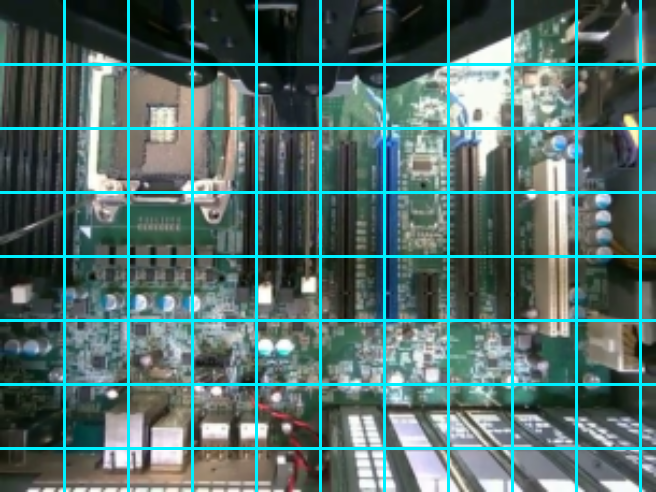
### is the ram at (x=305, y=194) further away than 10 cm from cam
yes

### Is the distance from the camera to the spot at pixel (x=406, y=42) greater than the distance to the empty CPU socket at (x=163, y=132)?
no

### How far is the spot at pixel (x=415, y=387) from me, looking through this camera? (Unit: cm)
20.4 cm

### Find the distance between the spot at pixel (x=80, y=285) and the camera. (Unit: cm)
20.4 cm

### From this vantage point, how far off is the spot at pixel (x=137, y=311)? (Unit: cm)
20.4 cm

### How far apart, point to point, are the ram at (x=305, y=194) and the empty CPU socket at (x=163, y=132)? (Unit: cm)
8.0 cm

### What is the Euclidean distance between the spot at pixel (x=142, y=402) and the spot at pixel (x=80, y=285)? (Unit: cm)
6.8 cm

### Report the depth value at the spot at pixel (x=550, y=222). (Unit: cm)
19.4 cm

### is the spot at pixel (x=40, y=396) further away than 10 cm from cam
yes

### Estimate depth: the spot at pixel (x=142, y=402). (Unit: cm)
18.9 cm

